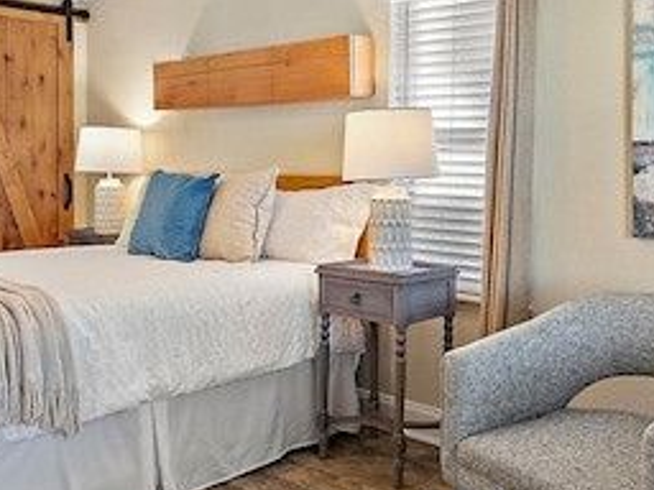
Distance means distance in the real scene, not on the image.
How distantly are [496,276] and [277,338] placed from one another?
0.92 metres

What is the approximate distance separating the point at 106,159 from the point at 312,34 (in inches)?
71.3

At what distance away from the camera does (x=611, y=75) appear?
2.85m

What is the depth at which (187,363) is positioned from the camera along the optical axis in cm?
294

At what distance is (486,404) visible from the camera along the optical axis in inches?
88.4

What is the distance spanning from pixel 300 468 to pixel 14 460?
1.13 metres

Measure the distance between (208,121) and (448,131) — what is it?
1.79 meters

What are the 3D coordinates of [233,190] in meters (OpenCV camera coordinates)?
(-0.43, -0.27, 3.69)

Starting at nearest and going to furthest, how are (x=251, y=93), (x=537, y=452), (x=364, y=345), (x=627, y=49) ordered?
(x=537, y=452) → (x=627, y=49) → (x=364, y=345) → (x=251, y=93)

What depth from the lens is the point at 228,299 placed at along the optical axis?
3087mm

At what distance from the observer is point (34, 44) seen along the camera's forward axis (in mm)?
5447

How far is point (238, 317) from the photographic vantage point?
3094 millimetres

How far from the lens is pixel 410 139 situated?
3.08 meters

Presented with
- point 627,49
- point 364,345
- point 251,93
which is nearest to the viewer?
point 627,49

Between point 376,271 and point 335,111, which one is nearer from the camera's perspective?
point 376,271

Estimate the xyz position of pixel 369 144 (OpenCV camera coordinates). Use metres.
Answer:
(0.18, -0.42, 3.15)

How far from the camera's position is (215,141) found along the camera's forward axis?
4.72 m

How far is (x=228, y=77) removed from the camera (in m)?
4.38

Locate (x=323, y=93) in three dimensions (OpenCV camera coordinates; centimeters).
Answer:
(-1, -77, 385)

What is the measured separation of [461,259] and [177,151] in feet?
7.39

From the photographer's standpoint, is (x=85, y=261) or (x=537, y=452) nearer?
(x=537, y=452)

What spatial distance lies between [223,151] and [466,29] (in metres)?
1.83
